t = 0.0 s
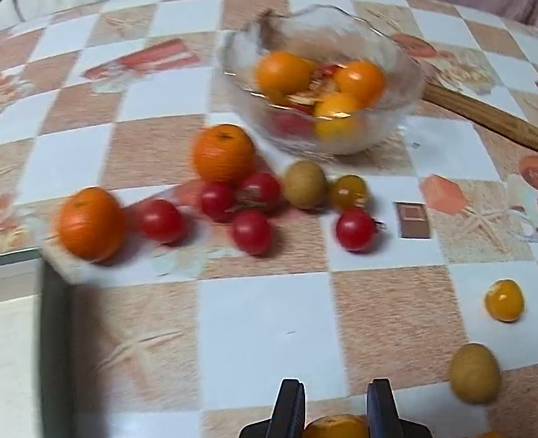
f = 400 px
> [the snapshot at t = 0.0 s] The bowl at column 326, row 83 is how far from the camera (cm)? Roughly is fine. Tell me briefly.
That's 25 centimetres.
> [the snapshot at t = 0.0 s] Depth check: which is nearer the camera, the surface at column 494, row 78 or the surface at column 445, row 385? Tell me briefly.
It's the surface at column 445, row 385.
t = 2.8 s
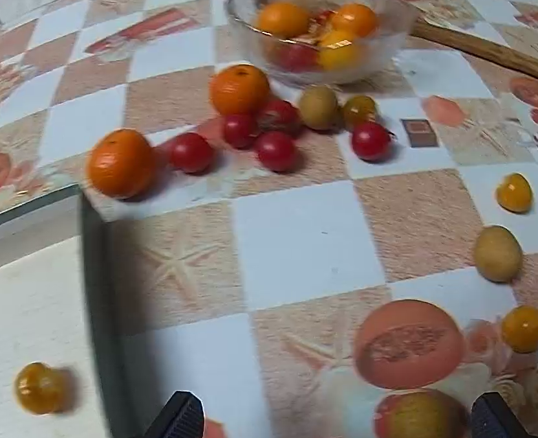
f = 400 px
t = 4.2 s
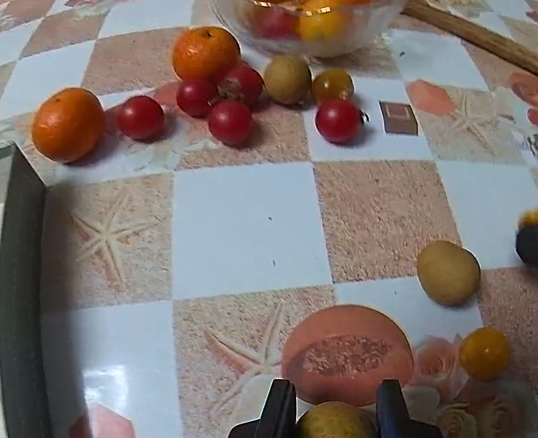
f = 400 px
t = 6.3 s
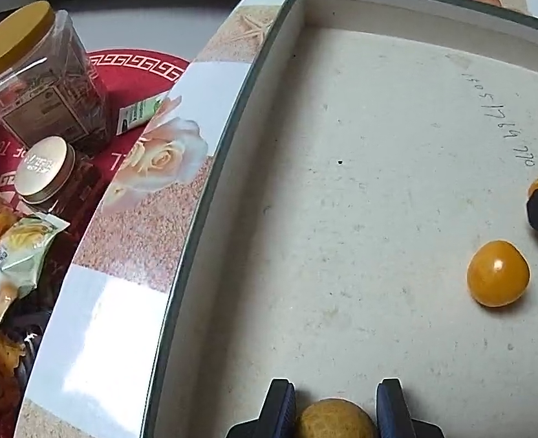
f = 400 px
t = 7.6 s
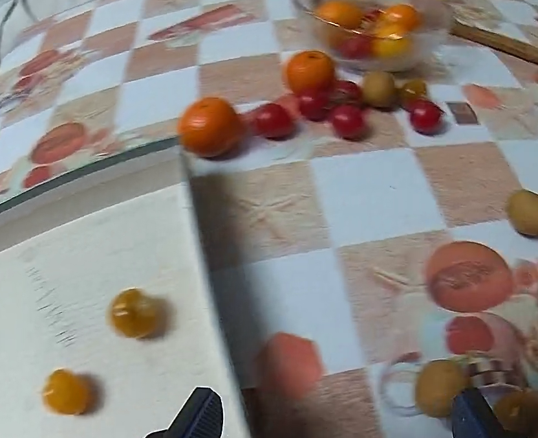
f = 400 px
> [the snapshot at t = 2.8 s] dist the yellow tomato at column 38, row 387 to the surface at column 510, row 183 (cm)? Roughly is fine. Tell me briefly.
approx 26 centimetres
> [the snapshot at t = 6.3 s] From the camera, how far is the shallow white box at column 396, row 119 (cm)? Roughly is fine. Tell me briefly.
17 centimetres, roughly.
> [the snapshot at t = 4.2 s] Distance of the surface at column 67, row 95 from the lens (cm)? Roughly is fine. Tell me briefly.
Maybe 17 centimetres.
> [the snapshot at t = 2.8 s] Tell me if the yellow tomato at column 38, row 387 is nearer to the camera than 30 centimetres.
yes
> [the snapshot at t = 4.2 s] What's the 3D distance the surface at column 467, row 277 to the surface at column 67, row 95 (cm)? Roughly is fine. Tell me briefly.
20 centimetres
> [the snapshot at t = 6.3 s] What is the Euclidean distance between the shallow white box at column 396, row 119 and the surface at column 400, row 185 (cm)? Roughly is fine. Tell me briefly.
~4 centimetres
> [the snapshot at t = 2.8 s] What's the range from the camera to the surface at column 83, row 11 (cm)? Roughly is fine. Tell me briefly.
The surface at column 83, row 11 sits about 36 centimetres away.
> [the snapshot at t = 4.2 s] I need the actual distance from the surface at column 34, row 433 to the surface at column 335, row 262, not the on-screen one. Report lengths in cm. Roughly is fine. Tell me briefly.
Straight line: 14 centimetres.
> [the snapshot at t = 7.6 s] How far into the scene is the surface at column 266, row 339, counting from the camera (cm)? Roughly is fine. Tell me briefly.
Around 18 centimetres.
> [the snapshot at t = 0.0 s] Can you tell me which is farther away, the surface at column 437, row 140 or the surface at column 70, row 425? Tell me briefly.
Farther: the surface at column 437, row 140
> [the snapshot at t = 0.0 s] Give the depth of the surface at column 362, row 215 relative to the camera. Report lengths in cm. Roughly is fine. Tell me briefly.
20 centimetres.
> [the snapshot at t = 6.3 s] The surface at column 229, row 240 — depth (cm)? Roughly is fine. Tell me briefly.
Its depth is about 15 centimetres.
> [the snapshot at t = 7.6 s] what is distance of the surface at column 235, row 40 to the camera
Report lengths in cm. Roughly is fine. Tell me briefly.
About 33 centimetres from the camera.
